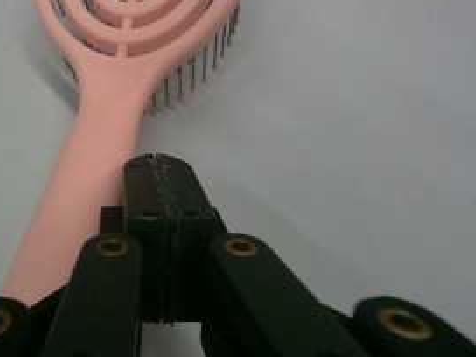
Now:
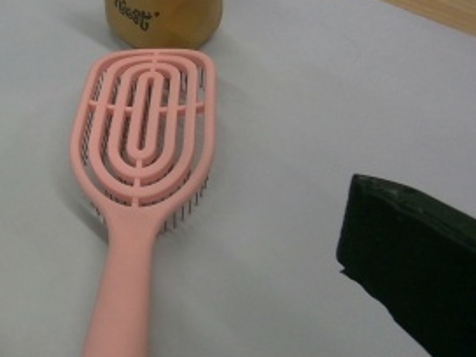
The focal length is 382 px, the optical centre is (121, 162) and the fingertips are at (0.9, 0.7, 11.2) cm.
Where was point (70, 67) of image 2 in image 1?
out of view
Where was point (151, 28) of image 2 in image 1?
out of view
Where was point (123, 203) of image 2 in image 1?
[105, 53]
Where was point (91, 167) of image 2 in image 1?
[64, 3]
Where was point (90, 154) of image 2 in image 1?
out of view
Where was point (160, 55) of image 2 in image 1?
out of view
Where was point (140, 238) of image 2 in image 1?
[123, 98]
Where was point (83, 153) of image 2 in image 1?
out of view
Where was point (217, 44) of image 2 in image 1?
out of view
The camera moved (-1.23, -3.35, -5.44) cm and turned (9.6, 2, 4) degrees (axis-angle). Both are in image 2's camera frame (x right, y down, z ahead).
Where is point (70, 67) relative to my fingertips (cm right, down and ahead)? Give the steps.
In image 1: out of view, so can't triangulate
Depth ~ 27.1 cm
Right of the camera = (x - centre x) * depth / focal length = (70 - 121) * 27.1 / 382 = -3.6 cm
Down from the camera = (y - centre y) * depth / focal length = (67 - 162) * 27.1 / 382 = -6.7 cm
From the fingertips = (right, down, depth) - fingertips = (-3.6, -6.7, 27.1) - (0.9, 0.7, 11.2) = (-4.5, -7.4, 15.9) cm
Between the fingers? no
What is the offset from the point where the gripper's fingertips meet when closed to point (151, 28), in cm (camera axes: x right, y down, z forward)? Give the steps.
In image 1: out of view, so can't triangulate
Depth ~ 24.7 cm
Right of the camera = (x - centre x) * depth / focal length = (151 - 121) * 24.7 / 382 = 1.9 cm
Down from the camera = (y - centre y) * depth / focal length = (28 - 162) * 24.7 / 382 = -8.7 cm
From the fingertips = (right, down, depth) - fingertips = (1.9, -8.7, 24.7) - (0.9, 0.7, 11.2) = (1.0, -9.4, 13.5) cm
Between the fingers? no
